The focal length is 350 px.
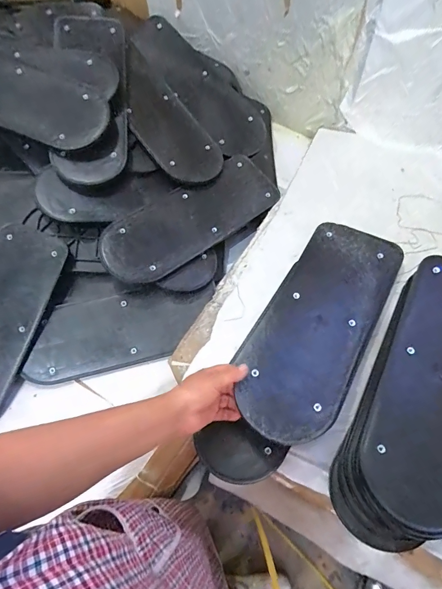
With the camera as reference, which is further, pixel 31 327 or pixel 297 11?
pixel 297 11

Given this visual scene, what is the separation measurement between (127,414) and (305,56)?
89.9 centimetres

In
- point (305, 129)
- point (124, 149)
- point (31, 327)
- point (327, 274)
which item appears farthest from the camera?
point (305, 129)

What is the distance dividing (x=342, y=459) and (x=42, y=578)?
41.0cm

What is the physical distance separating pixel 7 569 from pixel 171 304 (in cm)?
53.3

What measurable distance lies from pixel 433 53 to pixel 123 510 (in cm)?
95.4

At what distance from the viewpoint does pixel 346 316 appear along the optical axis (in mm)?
565

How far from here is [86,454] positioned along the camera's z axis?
347 mm

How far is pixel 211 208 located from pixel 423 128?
501mm

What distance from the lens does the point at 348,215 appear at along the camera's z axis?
72.9 cm

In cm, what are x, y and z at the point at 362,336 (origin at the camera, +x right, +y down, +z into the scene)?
(22.8, 7.2, 55.0)

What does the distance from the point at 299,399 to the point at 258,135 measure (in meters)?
0.673

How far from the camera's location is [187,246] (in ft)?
2.347

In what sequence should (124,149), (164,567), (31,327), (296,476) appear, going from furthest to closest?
(124,149) > (31,327) > (296,476) > (164,567)

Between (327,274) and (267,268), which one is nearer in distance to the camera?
(327,274)

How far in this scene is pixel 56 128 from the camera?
2.351ft

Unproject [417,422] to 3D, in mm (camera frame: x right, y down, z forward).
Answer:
(273, 181, 464)

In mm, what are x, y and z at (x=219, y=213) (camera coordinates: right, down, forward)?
(-3, -170, 765)

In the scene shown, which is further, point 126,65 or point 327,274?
point 126,65

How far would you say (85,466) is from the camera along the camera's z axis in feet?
1.128

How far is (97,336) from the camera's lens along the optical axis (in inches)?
27.01

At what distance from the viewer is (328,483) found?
497mm

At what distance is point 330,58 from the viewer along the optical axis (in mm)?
832
